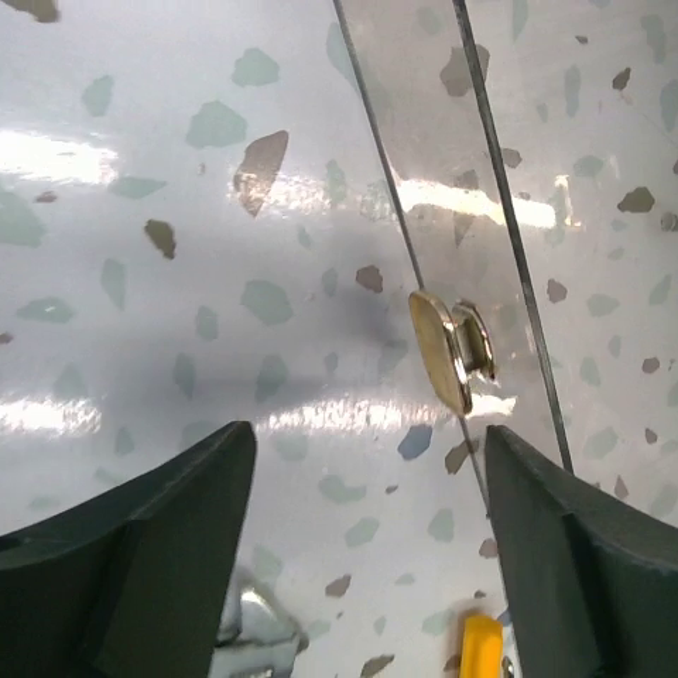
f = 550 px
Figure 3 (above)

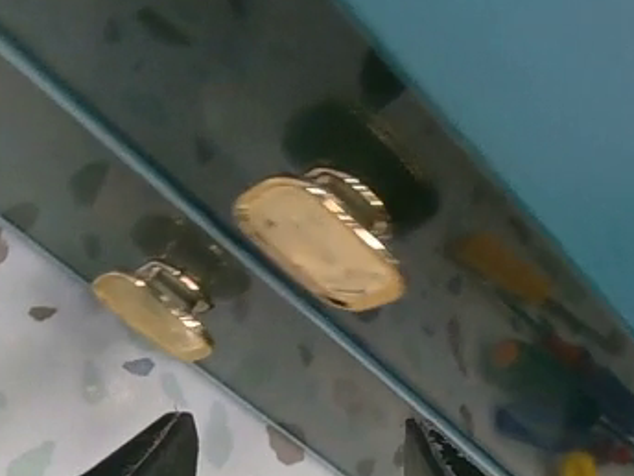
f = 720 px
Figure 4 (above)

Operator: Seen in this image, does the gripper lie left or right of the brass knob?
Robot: right
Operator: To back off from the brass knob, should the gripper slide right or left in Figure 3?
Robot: left
